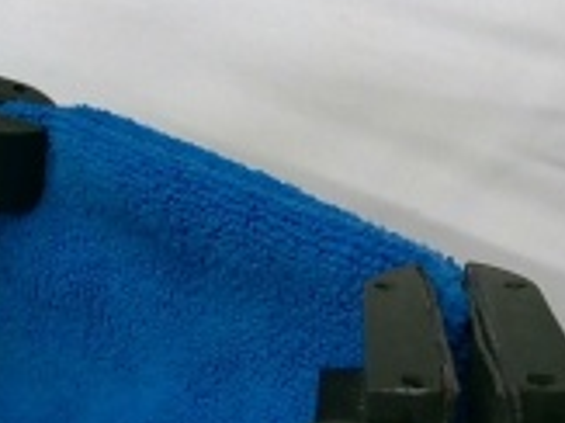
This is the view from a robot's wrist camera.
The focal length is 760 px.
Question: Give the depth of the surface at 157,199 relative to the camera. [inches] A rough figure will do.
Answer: 7 inches.

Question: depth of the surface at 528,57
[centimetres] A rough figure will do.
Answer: I'd say 26 centimetres.

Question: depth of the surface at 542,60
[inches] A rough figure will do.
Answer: The surface at 542,60 sits about 10 inches away.

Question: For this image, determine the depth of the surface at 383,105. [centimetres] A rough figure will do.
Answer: Estimated at 27 centimetres.

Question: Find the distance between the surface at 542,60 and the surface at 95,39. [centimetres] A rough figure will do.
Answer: They're about 22 centimetres apart.

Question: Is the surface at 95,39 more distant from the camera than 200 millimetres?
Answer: Yes.

